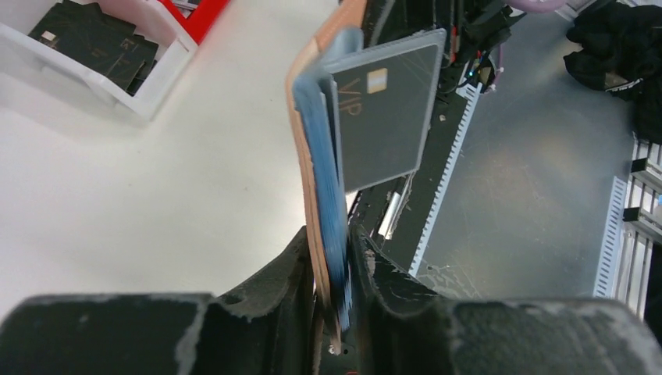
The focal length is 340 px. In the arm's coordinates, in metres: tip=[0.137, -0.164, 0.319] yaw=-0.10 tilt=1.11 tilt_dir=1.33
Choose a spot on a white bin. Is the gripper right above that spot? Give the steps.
White bin: at (169, 39)
Going straight down, the gripper lands at: (269, 250)
Error right in the picture ≈ -0.138 m
Error up in the picture ≈ 0.261 m
Picture right, in the arm's axes = (cos(yaw), sin(yaw)) = (cos(-0.10), sin(-0.10)) = (0.995, -0.100)
Picture up, in the arm's axes = (-sin(yaw), cos(yaw)) = (0.100, 0.995)
Move = error right × picture right + error up × picture up = -0.138 × (0.995, -0.100) + 0.261 × (0.100, 0.995) = (-0.111, 0.273) m
New position = tip + move = (0.137, -0.164) + (-0.111, 0.273) = (0.026, 0.109) m
Distance to move = √((-0.111)² + 0.273²) = 0.295 m
Lined up (within 0.02 m)? 0.295 ≥ 0.02, so no
